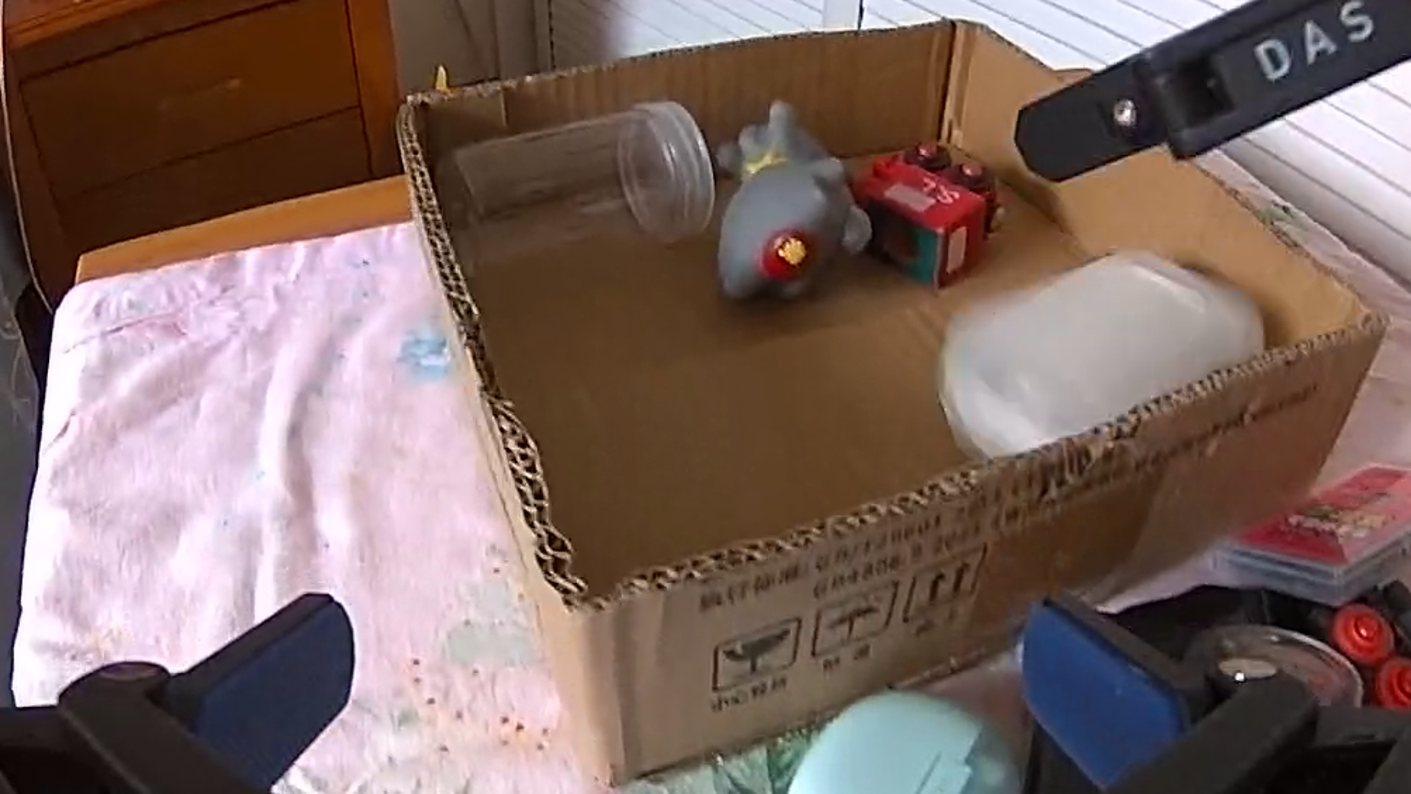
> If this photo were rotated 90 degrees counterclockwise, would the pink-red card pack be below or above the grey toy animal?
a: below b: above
b
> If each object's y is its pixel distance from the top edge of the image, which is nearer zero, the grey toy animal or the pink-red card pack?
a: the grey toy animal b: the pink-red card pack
a
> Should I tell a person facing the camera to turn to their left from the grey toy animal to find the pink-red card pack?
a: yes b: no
a
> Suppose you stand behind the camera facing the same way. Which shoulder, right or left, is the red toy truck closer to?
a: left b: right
b
